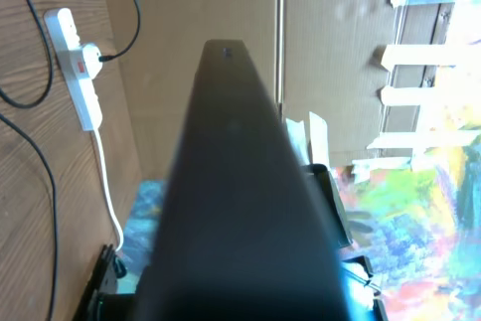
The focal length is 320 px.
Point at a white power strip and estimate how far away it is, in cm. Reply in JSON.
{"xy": [80, 66], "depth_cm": 52.7}
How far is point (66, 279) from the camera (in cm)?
50.3
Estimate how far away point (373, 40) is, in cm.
85.4
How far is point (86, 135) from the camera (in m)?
0.627
